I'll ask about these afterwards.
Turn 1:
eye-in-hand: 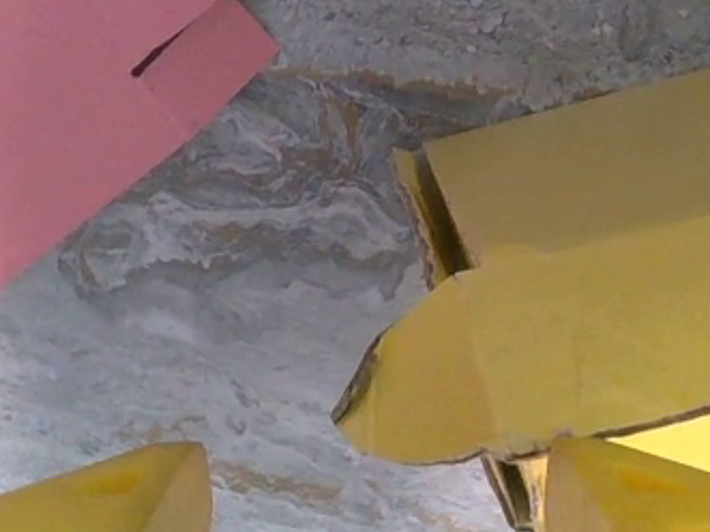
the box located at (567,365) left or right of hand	right
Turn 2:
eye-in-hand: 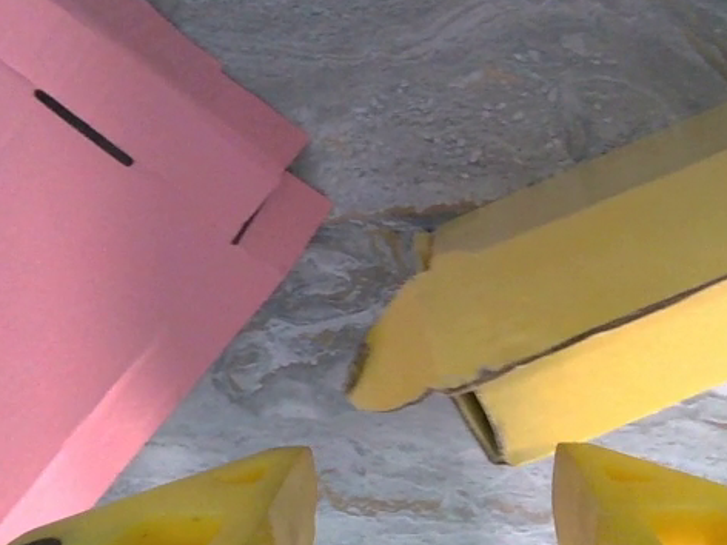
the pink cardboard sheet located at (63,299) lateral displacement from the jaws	left 139 millimetres
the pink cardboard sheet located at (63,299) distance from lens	227 millimetres
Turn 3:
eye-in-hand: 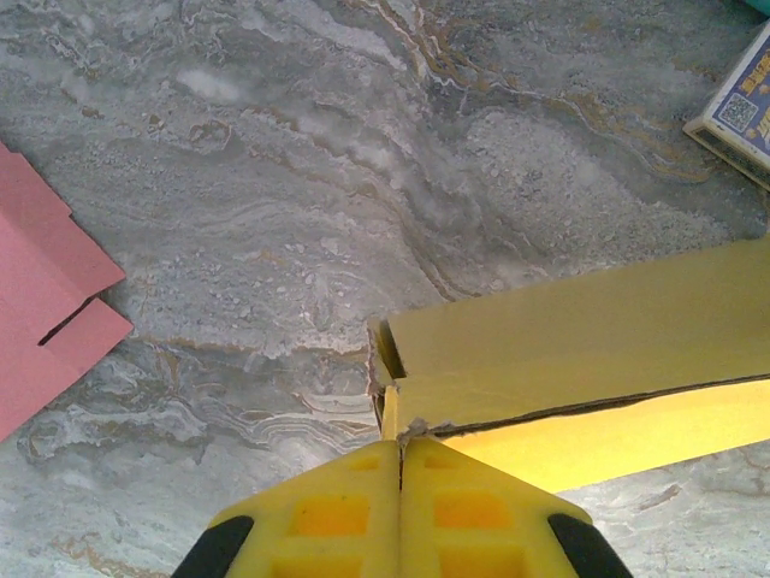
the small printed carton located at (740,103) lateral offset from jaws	right 162 millimetres
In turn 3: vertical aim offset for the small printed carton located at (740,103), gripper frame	up 56 millimetres
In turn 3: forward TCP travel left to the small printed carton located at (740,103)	170 millimetres
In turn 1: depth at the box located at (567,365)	142 millimetres
